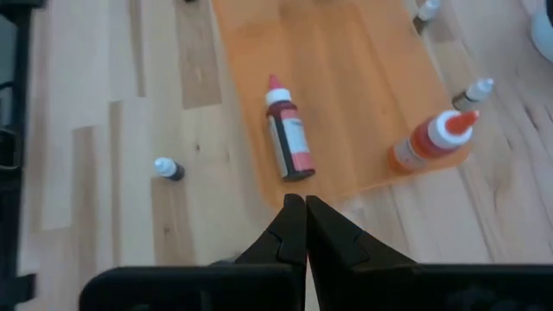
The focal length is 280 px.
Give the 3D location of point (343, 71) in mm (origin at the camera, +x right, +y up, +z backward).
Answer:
(79, 104, -336)

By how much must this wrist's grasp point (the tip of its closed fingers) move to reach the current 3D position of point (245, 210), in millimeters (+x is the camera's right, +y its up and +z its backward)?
(-44, -37, -188)

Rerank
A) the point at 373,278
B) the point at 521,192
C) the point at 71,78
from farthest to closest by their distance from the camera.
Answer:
1. the point at 71,78
2. the point at 521,192
3. the point at 373,278

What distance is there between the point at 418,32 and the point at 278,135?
0.23 meters

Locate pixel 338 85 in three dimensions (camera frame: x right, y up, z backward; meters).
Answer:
(0.072, 0.086, -0.331)

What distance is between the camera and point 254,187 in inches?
11.92

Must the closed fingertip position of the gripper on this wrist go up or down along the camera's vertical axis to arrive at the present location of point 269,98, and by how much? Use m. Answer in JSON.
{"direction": "up", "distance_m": 0.081}

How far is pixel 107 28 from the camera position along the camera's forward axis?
360 mm

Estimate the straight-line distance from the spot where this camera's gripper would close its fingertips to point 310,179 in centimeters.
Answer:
19.6

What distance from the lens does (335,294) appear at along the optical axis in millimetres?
69

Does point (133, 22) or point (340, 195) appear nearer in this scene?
point (340, 195)

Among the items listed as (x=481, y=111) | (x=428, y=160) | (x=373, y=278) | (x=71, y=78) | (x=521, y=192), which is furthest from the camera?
(x=71, y=78)

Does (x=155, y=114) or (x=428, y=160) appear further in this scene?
(x=155, y=114)

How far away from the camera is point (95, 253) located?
0.29 meters

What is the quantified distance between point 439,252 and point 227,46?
0.33 metres

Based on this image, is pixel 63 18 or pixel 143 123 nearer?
pixel 143 123

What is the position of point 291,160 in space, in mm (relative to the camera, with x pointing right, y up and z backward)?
(14, -3, -273)

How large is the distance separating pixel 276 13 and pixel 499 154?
0.31 m

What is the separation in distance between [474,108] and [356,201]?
0.587 feet

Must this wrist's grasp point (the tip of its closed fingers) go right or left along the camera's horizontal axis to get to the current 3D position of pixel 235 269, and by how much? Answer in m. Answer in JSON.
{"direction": "left", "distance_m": 0.016}

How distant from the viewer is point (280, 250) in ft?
0.21

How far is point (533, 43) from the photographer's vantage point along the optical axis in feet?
1.11

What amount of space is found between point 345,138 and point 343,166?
32mm

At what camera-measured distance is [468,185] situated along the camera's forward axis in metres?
0.30

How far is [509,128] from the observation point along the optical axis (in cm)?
31.3

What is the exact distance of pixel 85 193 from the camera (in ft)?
1.00

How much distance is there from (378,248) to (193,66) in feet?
1.09
